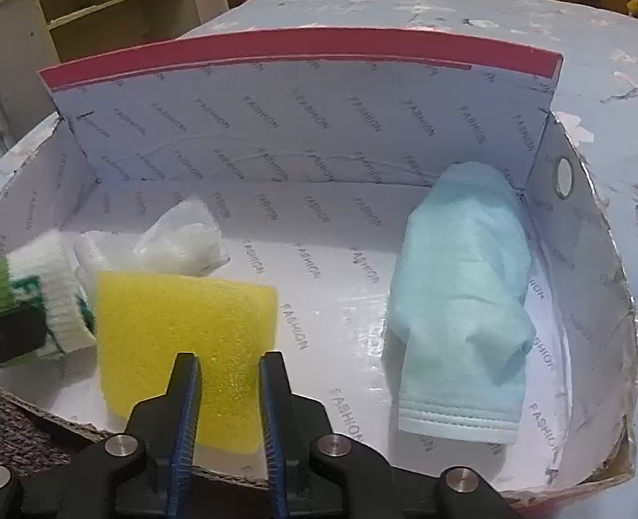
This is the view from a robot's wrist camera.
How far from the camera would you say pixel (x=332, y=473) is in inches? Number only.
2.9

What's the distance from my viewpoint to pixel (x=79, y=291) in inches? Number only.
6.0

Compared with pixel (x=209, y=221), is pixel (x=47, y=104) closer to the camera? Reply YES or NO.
NO

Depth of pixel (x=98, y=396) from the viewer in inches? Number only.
6.0

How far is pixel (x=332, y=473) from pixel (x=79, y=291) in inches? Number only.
5.2

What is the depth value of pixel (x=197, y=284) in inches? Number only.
5.1

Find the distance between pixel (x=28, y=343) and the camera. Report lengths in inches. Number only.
5.1

